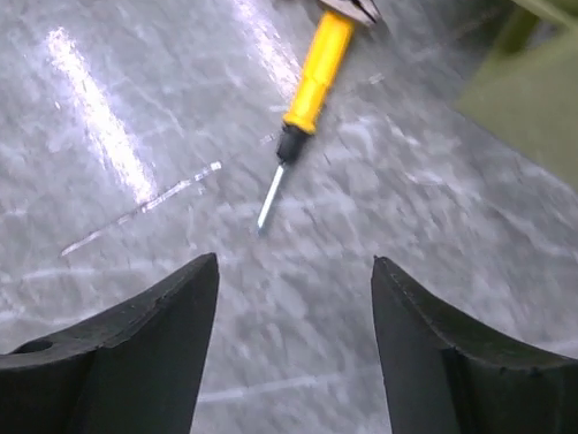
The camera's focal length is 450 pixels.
Is the orange screwdriver located at (318, 58) less than 20 centimetres from where the fingers end?

yes

